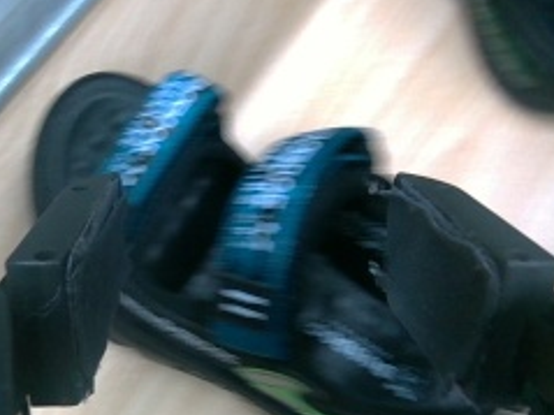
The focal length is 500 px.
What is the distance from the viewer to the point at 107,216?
8.9 centimetres

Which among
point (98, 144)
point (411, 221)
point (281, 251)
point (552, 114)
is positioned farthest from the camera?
point (552, 114)

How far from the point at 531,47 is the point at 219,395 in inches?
7.53

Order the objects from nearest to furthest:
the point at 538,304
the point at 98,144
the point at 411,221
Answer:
the point at 538,304
the point at 411,221
the point at 98,144

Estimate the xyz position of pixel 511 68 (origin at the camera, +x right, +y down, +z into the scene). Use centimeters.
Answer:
(10.1, -6.1, 23.3)

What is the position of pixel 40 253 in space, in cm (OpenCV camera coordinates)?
(-3.7, 0.7, 7.4)

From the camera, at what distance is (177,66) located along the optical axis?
22.4 cm

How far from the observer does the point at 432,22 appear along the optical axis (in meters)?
0.251

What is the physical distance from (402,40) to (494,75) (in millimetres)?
44

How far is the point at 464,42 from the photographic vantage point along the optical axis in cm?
25.0

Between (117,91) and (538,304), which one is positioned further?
(117,91)

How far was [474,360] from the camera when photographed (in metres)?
0.083

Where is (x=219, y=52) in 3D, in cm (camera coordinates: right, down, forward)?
(-2.7, -7.1, 23.0)

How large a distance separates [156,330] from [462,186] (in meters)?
0.149

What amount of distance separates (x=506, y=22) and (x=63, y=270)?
22.3 centimetres

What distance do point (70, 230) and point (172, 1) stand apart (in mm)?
184

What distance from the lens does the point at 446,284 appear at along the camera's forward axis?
89 mm

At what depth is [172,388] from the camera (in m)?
0.183

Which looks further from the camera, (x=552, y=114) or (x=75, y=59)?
(x=552, y=114)

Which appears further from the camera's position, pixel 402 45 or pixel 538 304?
pixel 402 45

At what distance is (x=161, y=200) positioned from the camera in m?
0.140

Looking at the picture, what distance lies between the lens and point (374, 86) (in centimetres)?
23.5
